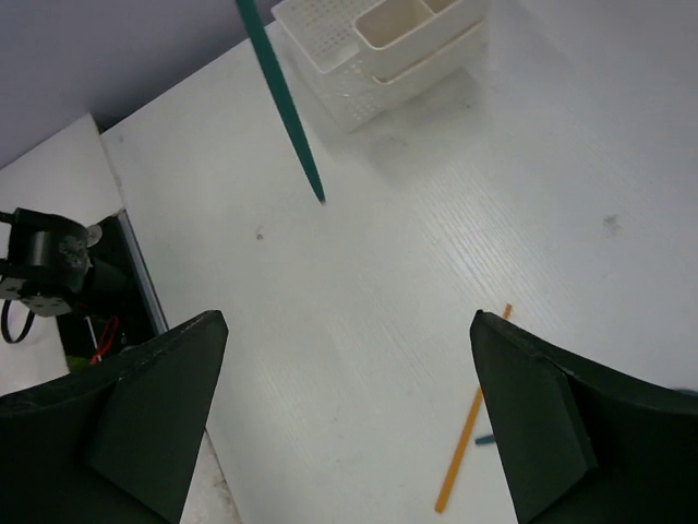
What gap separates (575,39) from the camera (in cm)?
47.0

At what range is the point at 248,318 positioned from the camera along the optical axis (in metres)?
0.455

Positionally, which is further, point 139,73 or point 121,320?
point 139,73

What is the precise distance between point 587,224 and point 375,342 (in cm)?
22.9

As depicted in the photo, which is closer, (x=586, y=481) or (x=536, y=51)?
(x=586, y=481)

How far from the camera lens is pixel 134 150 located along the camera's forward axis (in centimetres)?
57.6

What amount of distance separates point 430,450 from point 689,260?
0.281 m

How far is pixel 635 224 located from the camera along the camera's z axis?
392 millimetres

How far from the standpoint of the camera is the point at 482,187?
17.32 inches

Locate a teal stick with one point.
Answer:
(281, 100)

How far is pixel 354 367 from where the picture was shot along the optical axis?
16.18 inches

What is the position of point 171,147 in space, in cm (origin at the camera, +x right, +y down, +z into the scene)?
(-22.7, -14.7, 56.1)

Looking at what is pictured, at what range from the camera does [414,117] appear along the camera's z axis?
1.596 feet

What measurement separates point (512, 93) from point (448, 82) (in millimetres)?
71

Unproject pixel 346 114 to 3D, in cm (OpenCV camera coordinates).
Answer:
(0.1, -16.0, 47.1)

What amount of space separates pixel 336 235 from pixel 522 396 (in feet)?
1.202

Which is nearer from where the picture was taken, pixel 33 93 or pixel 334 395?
pixel 334 395

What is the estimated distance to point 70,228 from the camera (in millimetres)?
403
